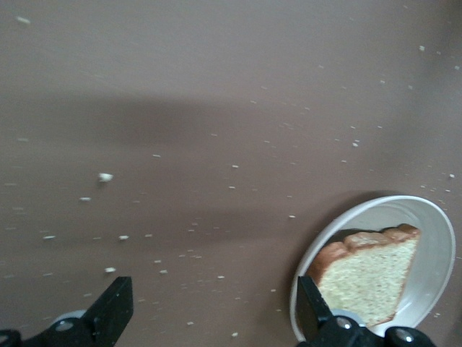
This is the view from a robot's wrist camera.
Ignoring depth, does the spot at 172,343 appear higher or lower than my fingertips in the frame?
In the frame, the spot at 172,343 appears lower than the fingertips.
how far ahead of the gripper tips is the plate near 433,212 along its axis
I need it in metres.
Around 0.147 m to go.
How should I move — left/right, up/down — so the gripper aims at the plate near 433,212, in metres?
Move 0.234 m to the right and 0.009 m up.
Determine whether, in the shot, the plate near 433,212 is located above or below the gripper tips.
In the shot, the plate near 433,212 is above the gripper tips.
